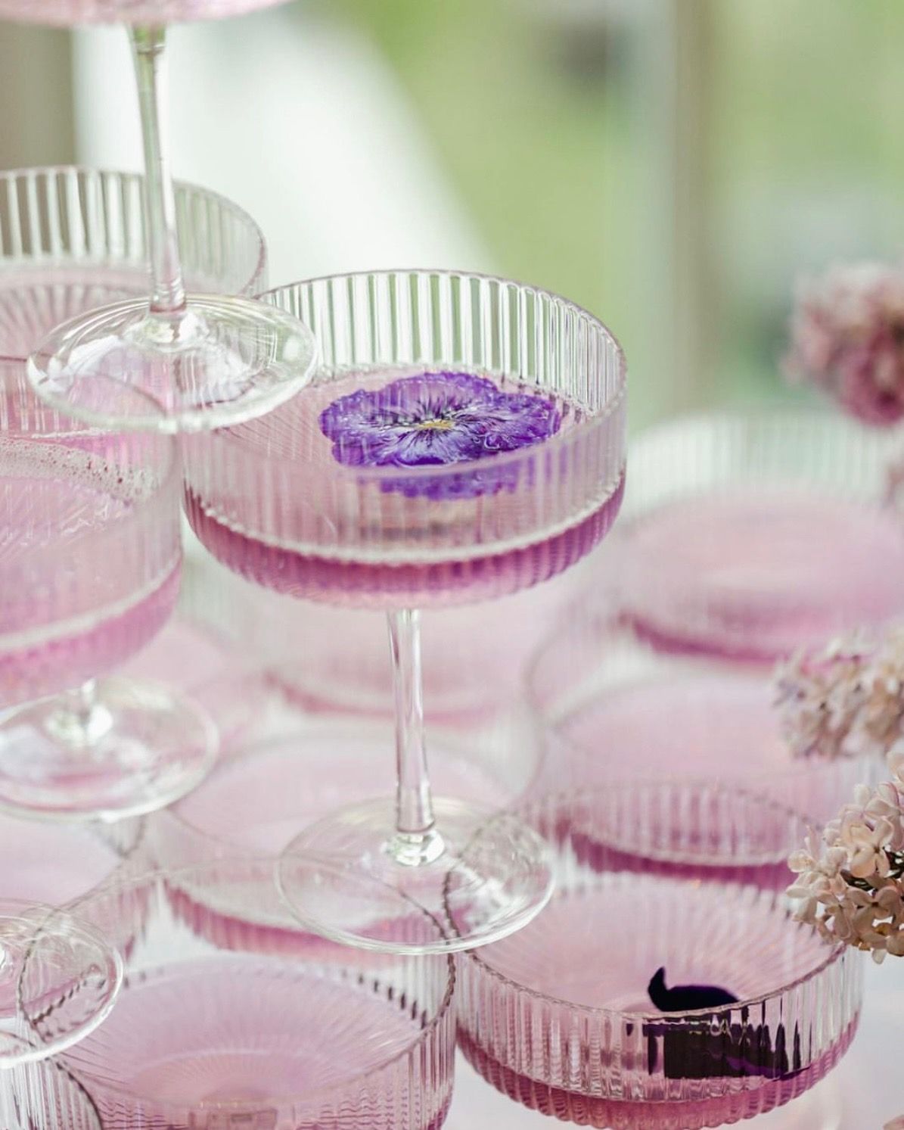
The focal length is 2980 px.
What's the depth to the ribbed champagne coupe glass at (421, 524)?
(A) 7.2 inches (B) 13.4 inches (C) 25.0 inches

C

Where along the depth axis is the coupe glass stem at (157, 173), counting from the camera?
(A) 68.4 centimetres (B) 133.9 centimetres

A

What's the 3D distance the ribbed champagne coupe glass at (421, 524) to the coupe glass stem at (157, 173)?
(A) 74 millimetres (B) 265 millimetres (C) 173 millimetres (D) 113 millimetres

D

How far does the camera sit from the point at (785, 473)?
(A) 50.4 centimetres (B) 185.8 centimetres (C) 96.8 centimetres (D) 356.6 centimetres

C

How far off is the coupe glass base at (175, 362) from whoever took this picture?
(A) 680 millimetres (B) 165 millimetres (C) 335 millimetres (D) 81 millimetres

A

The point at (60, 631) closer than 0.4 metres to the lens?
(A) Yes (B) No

B

